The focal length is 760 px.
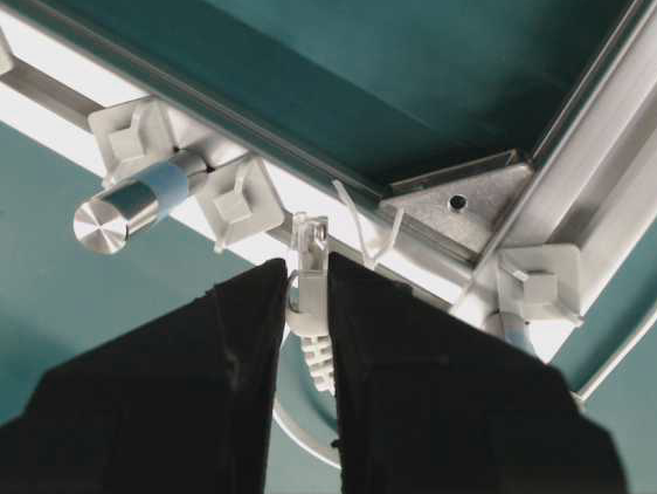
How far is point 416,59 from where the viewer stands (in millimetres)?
212

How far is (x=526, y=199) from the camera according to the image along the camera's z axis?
0.19 m

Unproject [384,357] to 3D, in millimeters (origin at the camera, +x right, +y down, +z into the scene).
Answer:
(7, 14, 93)

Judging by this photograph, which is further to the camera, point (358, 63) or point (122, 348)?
point (358, 63)

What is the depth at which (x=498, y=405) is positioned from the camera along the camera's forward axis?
82 millimetres

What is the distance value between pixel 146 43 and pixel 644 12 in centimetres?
13.5

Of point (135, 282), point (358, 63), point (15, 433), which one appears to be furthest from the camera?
point (135, 282)

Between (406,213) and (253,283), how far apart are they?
0.08 m

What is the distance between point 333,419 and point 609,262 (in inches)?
4.20

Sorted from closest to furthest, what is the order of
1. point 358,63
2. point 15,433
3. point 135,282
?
point 15,433 < point 358,63 < point 135,282

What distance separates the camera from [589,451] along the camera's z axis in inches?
2.92

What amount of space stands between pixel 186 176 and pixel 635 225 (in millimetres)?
110

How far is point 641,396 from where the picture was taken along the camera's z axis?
23.1 cm

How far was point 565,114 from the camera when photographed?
0.641 feet

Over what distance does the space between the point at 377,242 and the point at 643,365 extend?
3.70 inches

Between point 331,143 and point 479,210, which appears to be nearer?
point 479,210

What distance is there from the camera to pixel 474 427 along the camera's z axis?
7.8 centimetres

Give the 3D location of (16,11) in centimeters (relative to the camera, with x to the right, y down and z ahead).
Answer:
(-8.1, -6.2, 19.7)

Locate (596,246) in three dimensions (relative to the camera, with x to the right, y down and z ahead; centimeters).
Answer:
(6.6, 0.0, 18.9)

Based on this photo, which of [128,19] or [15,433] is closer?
[15,433]

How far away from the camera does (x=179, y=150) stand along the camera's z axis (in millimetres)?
197

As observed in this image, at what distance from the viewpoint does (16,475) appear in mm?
69
